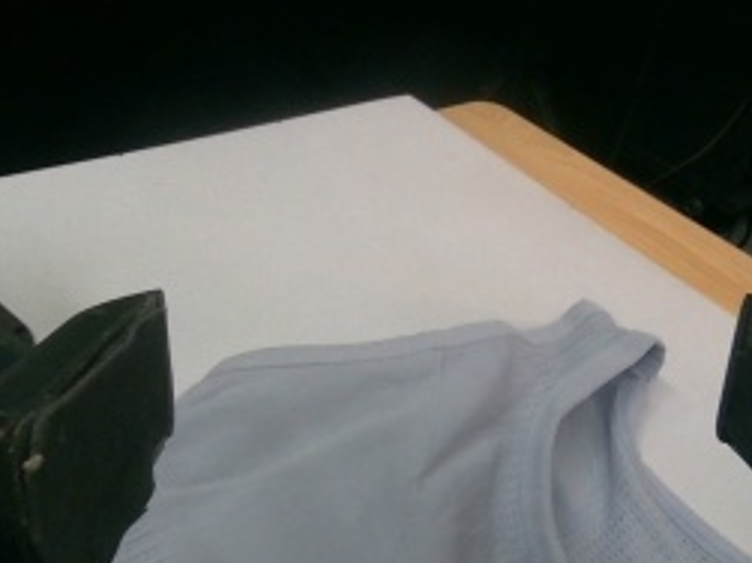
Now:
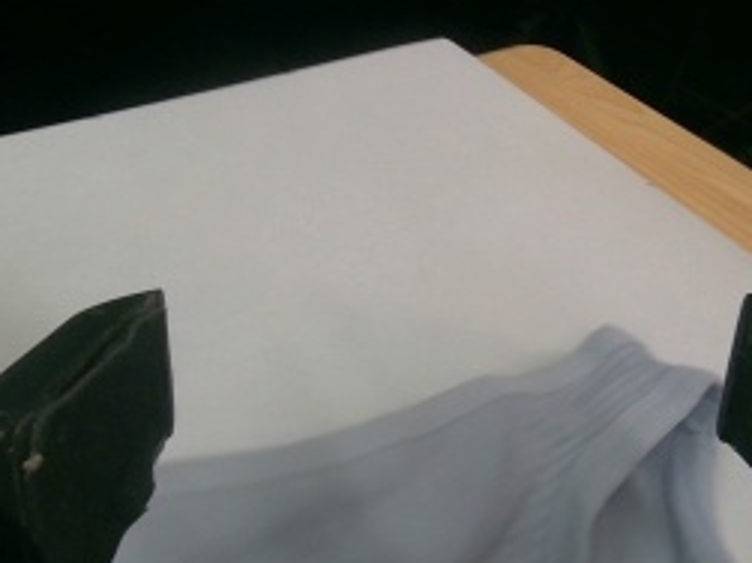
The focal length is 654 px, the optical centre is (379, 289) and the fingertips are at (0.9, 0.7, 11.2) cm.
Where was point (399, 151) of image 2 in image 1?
[372, 182]
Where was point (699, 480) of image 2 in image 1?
[632, 412]
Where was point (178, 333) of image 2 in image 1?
[179, 329]
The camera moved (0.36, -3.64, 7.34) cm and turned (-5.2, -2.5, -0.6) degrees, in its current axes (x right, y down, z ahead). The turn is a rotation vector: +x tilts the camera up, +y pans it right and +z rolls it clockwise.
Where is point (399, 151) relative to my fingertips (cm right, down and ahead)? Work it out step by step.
In image 1: (372, 182)
Lens distortion: small
Corrected for the turn = (372, 182) rotated by (5.2, 2.5, 0.6) degrees = (402, 120)
Shift in y = 120 - 151 = -31 px
Pixels from centre = 120 - 289 = -169 px
Depth = (focal length * move down - pixels from centre * move ahead) / shift = (654 * (-3.64) - (-169) * 7.34) / (-31) = (-2380.56 - (-1240.46)) / (-31) = -1140.1 / (-31) = 36.8 cm
Right of the camera = (x - centre x) * depth / focal length = (399 - 379) * 36.8 / 654 = 1.1 cm
Down from the camera = (y - centre y) * depth / focal length = (151 - 289) * 36.8 / 654 = -7.8 cm
Offset = (right, down, depth) - fingertips = (1.1, -7.8, 36.8) - (0.9, 0.7, 11.2) = (0.2, -8.5, 25.6) cm
Would closing now pinch that exact spot? no
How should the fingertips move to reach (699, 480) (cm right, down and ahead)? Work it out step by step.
In image 1: (632, 412)
Lens distortion: small
Corrected for the turn = (632, 412) rotated by (5.2, 2.5, 0.6) degrees = (661, 356)
Shift in y = 356 - 480 = -124 px
Pixels from centre = 356 - 289 = 67 px
Depth = (focal length * move down - pixels from centre * move ahead) / shift = (654 * (-3.64) - 67 * 7.34) / (-124) = (-2380.56 - 491.78) / (-124) = -2872.34 / (-124) = 23.2 cm
Right of the camera = (x - centre x) * depth / focal length = (699 - 379) * 23.2 / 654 = 11.4 cm
Down from the camera = (y - centre y) * depth / focal length = (480 - 289) * 23.2 / 654 = 6.8 cm
Offset = (right, down, depth) - fingertips = (11.4, 6.8, 23.2) - (0.9, 0.7, 11.2) = (10.5, 6.1, 12.0) cm
Would closing now pinch that exact spot? no
